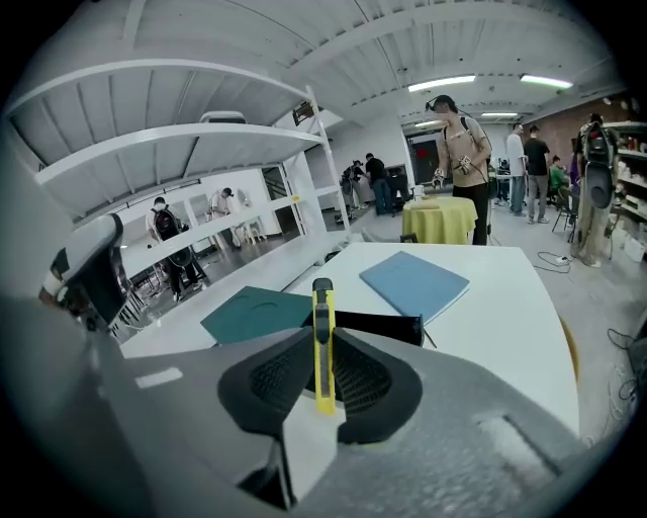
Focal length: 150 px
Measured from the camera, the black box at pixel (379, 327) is 22.0 centimeters away.
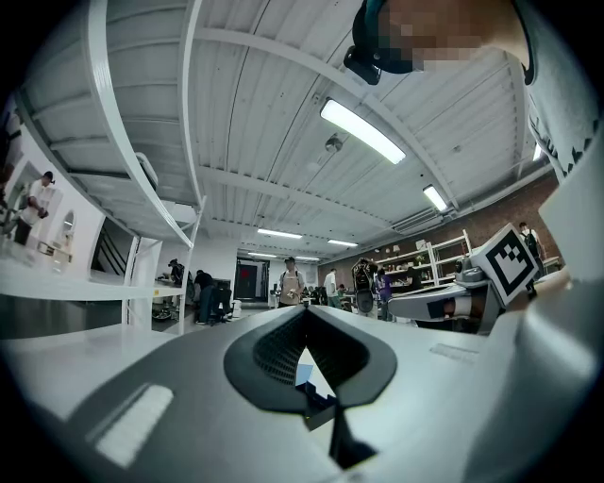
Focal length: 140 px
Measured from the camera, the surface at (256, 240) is 471.6 centimeters away.
